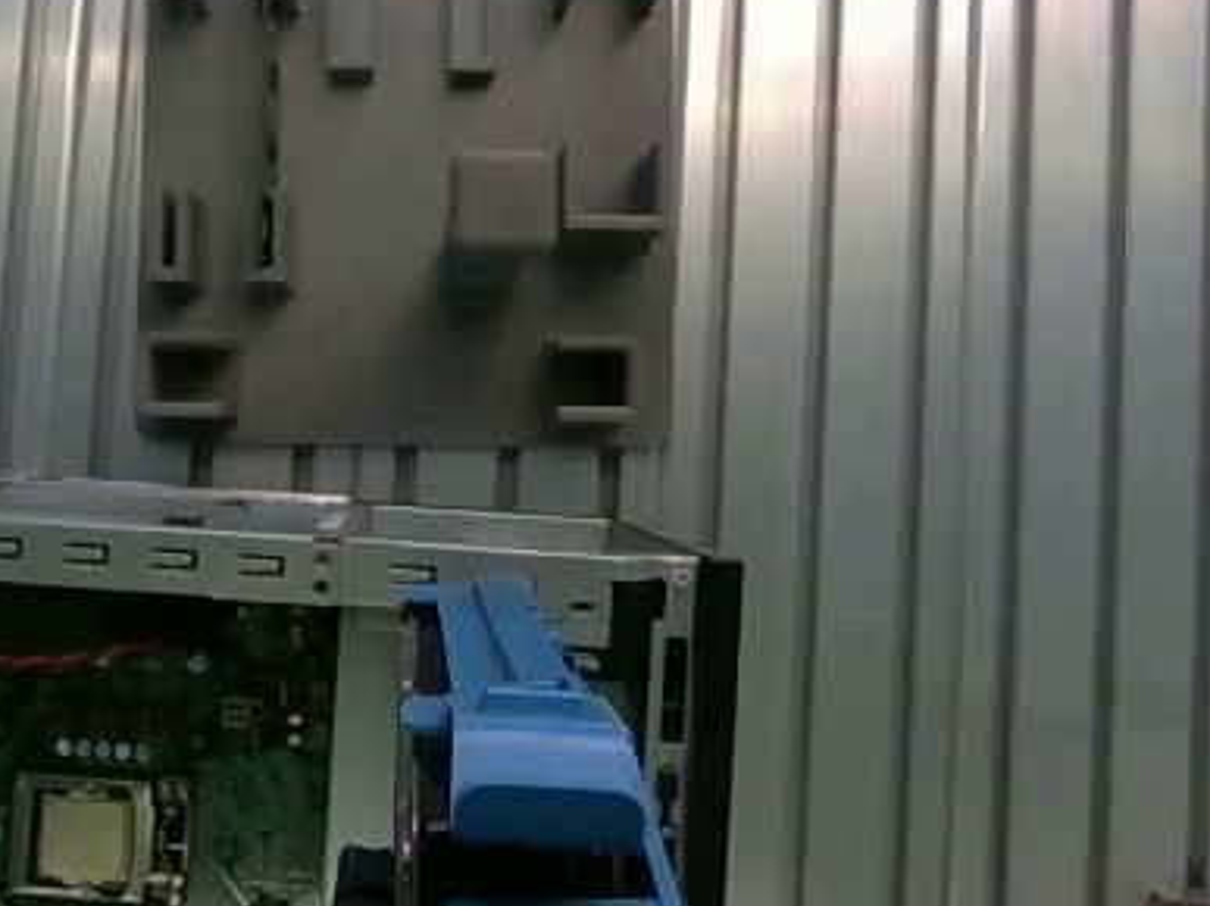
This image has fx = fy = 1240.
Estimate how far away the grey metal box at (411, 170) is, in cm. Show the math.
Real size: about 20.2 cm
Opposite edges: (145, 170), (673, 170)
Size in pixels = 673 - 145 = 528 px
Depth = focal length * real size / size in pixels = 1240 * 20.2 / 528 = 47.4 cm
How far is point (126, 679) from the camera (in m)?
0.456
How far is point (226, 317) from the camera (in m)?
0.477
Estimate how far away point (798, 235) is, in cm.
49.2
